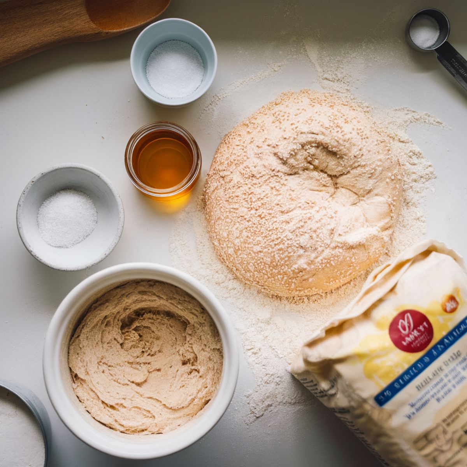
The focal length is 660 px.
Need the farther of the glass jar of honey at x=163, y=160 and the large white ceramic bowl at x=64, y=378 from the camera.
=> The glass jar of honey, I'd say.
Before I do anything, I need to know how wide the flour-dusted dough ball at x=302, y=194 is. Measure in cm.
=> It measures about 17.6 cm.
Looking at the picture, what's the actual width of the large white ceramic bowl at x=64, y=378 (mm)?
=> 158 mm wide.
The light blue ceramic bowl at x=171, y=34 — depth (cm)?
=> It's about 62.1 cm away.
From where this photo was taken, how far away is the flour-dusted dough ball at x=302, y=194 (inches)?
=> Maybe 23.7 in.
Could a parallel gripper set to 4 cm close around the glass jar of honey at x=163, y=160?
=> No.
